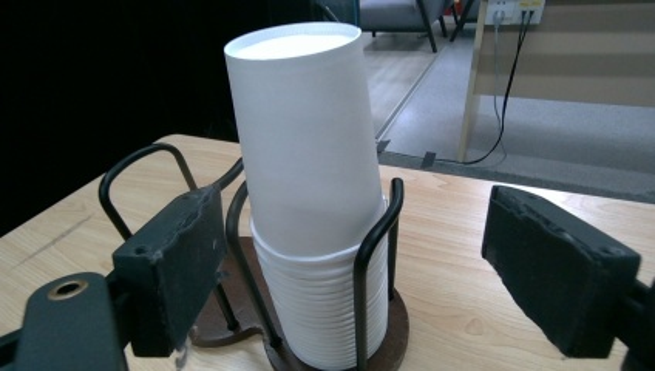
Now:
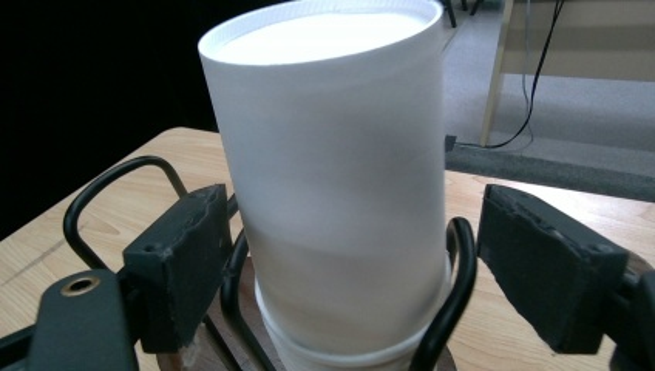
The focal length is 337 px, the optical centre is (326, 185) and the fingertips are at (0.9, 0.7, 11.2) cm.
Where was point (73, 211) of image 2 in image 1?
[105, 183]
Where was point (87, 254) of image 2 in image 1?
[118, 220]
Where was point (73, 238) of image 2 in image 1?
[108, 205]
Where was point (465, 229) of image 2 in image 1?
[398, 184]
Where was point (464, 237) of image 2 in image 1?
[396, 188]
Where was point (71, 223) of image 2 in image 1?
[105, 192]
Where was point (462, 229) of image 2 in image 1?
[397, 183]
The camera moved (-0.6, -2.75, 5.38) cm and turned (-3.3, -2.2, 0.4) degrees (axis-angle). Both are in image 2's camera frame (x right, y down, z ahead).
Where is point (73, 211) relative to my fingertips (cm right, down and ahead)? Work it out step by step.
Same point in image 1: (105, 183)
Lens distortion: small
With the camera's turn undone = (105, 183) rotated by (3.3, 2.2, -0.4) degrees = (123, 165)
Parallax in x = 123 - 73 = 50 px
Pixels from centre = 123 - 326 = -203 px
Depth = (focal length * move right - pixels from centre * move ahead) / parallax = (337 * (-0.6) - (-203) * 5.38) / 50 = (-202.2 - (-1092.14)) / 50 = 889.94 / 50 = 17.8 cm
Right of the camera = (x - centre x) * depth / focal length = (73 - 326) * 17.8 / 337 = -13.4 cm
Down from the camera = (y - centre y) * depth / focal length = (211 - 185) * 17.8 / 337 = 1.4 cm
Offset = (right, down, depth) - fingertips = (-13.4, 1.4, 17.8) - (0.9, 0.7, 11.2) = (-14.3, 0.7, 6.6) cm
Between the fingers? no
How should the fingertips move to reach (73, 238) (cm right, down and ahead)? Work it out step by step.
Same point in image 1: (108, 205)
Lens distortion: small
With the camera's turn undone = (108, 205) rotated by (3.3, 2.2, -0.4) degrees = (126, 187)
Parallax in x = 126 - 73 = 53 px
Pixels from centre = 126 - 326 = -200 px
Depth = (focal length * move right - pixels from centre * move ahead) / parallax = (337 * (-0.6) - (-200) * 5.38) / 53 = (-202.2 - (-1076)) / 53 = 873.8 / 53 = 16.5 cm
Right of the camera ~ -12.5 cm
Down from the camera ~ 2.7 cm
Offset = (right, down, depth) - fingertips = (-12.5, 2.7, 16.5) - (0.9, 0.7, 11.2) = (-13.4, 2.0, 5.3) cm
Between the fingers? no
